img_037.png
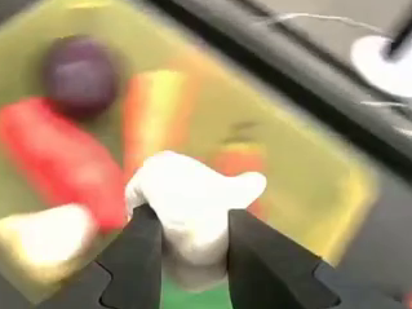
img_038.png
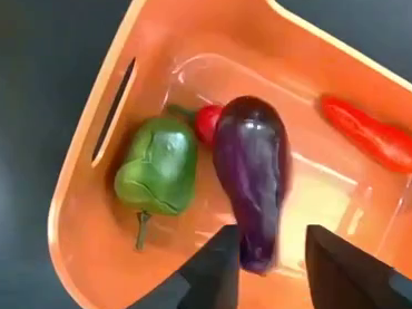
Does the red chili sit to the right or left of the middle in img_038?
Right
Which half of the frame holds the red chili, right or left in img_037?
Left
